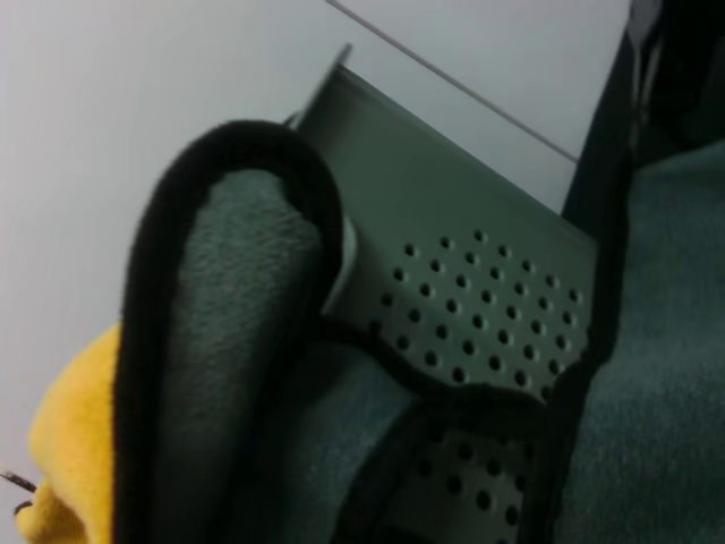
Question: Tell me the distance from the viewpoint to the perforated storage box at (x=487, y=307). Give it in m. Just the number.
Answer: 0.210

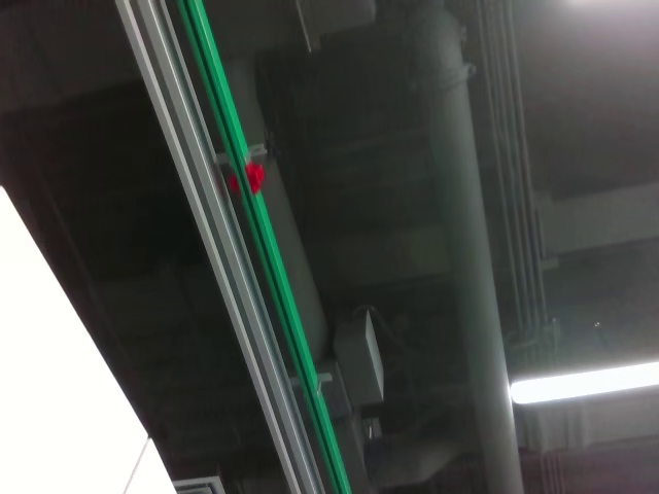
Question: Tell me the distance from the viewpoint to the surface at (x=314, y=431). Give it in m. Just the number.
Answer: 2.234

